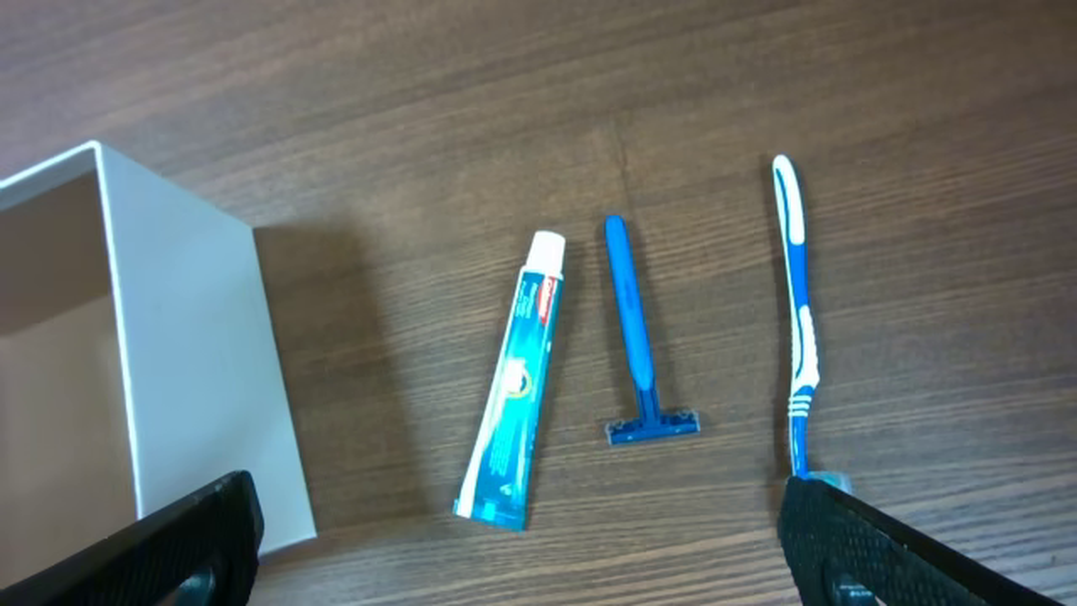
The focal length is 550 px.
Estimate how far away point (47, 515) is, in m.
0.306
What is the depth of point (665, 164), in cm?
29.5
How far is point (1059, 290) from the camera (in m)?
0.247
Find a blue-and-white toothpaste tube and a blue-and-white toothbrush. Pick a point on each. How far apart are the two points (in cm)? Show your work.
Blue-and-white toothpaste tube: at (492, 502), depth ≈ 25.9 cm
Blue-and-white toothbrush: at (786, 191), depth ≈ 26.8 cm
Offset in the image plane ≈ 20.8 cm
Depth offset = 26.8 − 25.9 = 0.9 cm
Total distance = √(offset in the image plane² + depth offset²) = √(20.8² + 0.9²) = 20.8 cm
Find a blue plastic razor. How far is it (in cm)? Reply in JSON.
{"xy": [657, 426], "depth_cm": 25.0}
